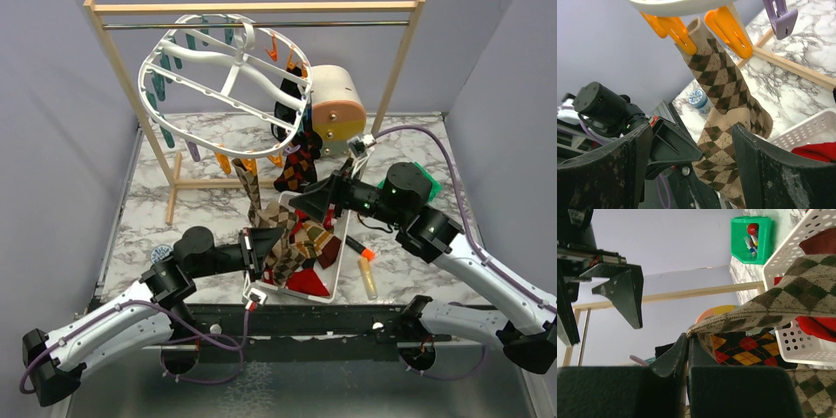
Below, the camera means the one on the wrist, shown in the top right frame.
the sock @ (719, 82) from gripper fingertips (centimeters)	11.2
